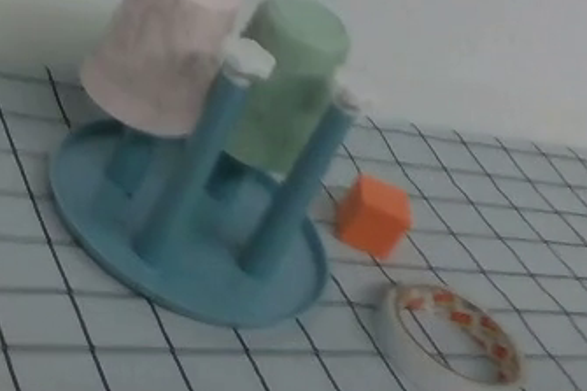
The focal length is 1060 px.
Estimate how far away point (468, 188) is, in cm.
89.1
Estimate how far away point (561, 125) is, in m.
1.01
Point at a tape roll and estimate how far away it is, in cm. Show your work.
Pixel: (414, 363)
Opposite edges: (379, 312), (520, 383)
Apparent size = sqrt((520 - 379)^2 + (383 - 312)^2) = 158 px
Actual size ≈ 9.7 cm
Depth = focal length * actual size / apparent size = 1060 * 9.7 / 158 = 65.1 cm
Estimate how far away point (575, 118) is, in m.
1.01
